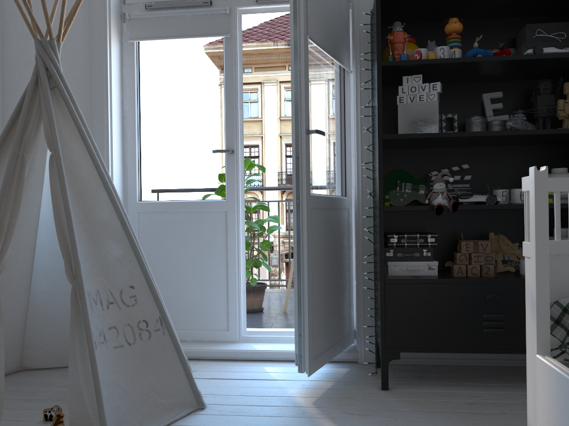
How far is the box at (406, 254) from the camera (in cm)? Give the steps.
Edges: (385, 255), (433, 253)
True size ≈ 21.8 cm
Size in pixels = √((433 - 385)² + (255 - 253)²) = 48 px
Focal length ≈ 490 px
Distance = focal length × true size / size in pixels = 490 × 21.8 / 48 = 222.5 cm
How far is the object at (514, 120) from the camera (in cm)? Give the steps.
Edges: (466, 120), (550, 120)
True size ≈ 36.4 cm
Size in pixels = 550 - 466 = 84 px
Distance = focal length × true size / size in pixels = 490 × 36.4 / 84 = 212.3 cm
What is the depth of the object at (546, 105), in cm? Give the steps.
Edges: (548, 79), (538, 129)
True size ≈ 22.5 cm
Size in pixels = √((548 - 538)² + (129 - 79)²) = 51 px
Distance = focal length × true size / size in pixels = 490 × 22.5 / 51 = 216.2 cm
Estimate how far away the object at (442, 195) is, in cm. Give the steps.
Edges: (441, 171), (441, 214)
True size ≈ 17.7 cm
Size in pixels = 214 - 171 = 43 px
Distance = focal length × true size / size in pixels = 490 × 17.7 / 43 = 201.7 cm
